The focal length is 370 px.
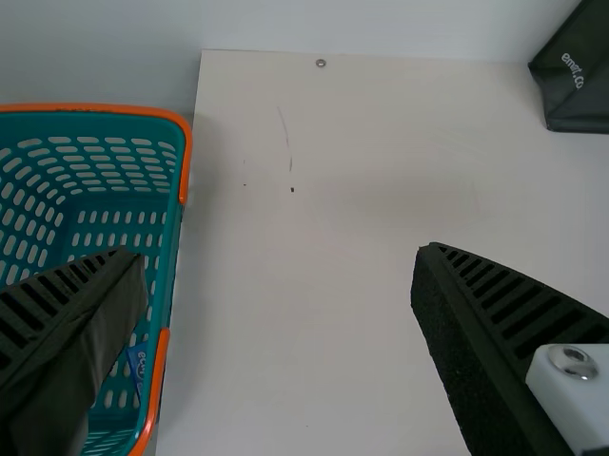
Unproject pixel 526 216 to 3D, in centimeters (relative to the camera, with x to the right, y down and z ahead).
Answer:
(27.6, -0.7, 45.7)

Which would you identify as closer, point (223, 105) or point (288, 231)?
point (288, 231)

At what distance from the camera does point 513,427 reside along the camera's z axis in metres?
0.061

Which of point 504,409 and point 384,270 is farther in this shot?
point 384,270

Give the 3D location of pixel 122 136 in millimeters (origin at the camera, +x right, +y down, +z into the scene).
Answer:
(-229, -108, 463)

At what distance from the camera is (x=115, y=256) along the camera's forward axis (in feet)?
0.341

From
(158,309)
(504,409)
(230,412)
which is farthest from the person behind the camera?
(230,412)

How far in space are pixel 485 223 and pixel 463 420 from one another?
41.4 centimetres

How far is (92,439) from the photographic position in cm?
41.0

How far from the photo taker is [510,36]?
1.682ft

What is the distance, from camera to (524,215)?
0.457m

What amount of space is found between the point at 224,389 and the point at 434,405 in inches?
8.29

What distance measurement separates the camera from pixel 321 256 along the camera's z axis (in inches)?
16.60

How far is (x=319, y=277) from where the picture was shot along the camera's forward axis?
0.412m

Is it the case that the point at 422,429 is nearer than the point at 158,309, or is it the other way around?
the point at 158,309

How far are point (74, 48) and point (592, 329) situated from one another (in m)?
0.647

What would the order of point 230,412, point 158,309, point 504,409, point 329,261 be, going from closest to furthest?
point 504,409, point 158,309, point 230,412, point 329,261

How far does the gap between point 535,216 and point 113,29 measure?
60.0 centimetres

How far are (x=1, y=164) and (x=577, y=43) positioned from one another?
73.9 centimetres

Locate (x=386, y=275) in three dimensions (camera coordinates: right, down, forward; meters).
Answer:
(0.092, 0.061, 0.417)

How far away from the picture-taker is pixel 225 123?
1.581 feet

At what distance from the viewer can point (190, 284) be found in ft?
1.316

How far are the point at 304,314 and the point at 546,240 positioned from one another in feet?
1.006
